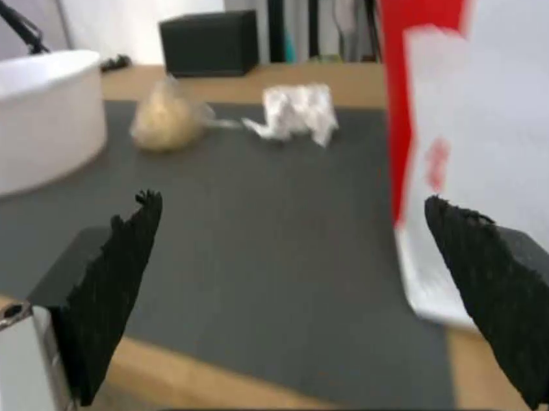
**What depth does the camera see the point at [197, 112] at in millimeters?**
~429 millimetres

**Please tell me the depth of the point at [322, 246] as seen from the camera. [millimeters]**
~270 millimetres

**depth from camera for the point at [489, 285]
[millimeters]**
~91 millimetres

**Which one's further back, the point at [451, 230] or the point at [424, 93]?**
the point at [424, 93]

